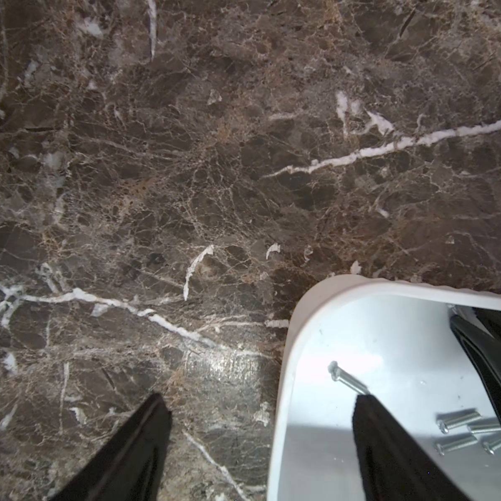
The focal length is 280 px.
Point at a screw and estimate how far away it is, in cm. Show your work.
Location: (469, 416)
Edges: (439, 427), (475, 410)
Apparent size = √((475 − 439)² + (427 − 410)²) = 40 px
Actual size ≈ 3.1 cm
Distance from the camera = focal length × actual size / apparent size = 280 × 3.1 / 40 = 21.7 cm
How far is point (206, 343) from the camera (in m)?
0.204
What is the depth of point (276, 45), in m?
0.179
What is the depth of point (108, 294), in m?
0.196
